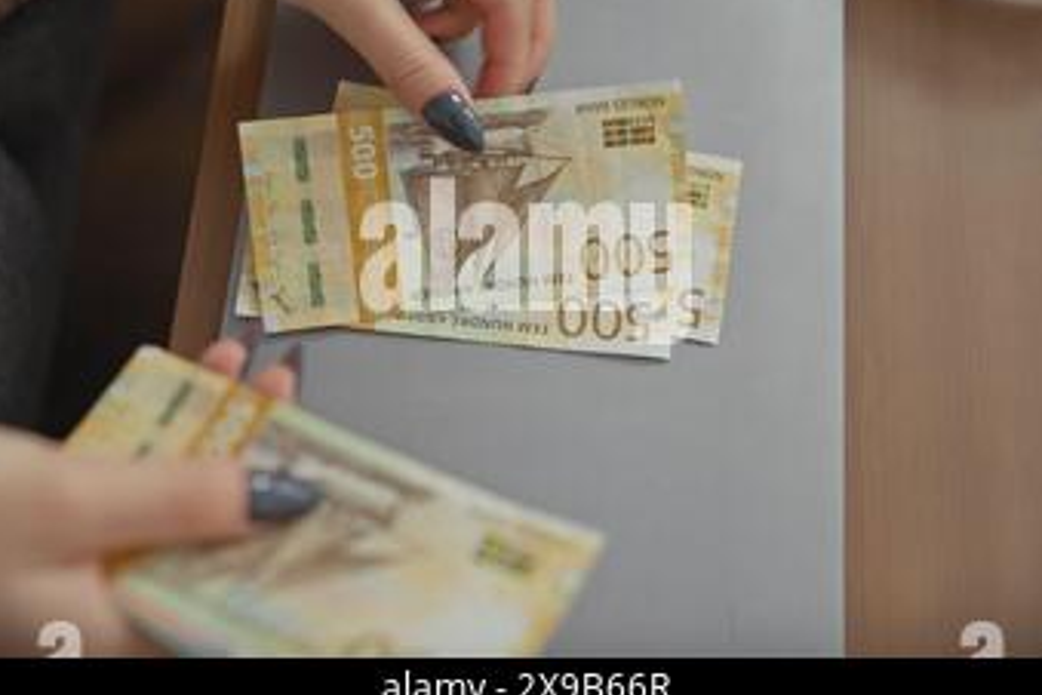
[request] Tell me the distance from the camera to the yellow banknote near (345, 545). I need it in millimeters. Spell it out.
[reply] five hundred thirty-nine millimetres
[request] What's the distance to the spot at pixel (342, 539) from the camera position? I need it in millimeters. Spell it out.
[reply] five hundred thirty-nine millimetres
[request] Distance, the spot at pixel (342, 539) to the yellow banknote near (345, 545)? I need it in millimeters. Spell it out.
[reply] two millimetres
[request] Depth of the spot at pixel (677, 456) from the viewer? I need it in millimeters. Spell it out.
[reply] five hundred ninety-one millimetres
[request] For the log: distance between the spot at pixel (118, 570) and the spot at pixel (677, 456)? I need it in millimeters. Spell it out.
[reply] one hundred seventy millimetres
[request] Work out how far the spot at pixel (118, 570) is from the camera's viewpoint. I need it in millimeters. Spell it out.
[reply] five hundred twenty-five millimetres
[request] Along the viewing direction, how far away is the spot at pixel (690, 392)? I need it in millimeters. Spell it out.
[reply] six hundred millimetres
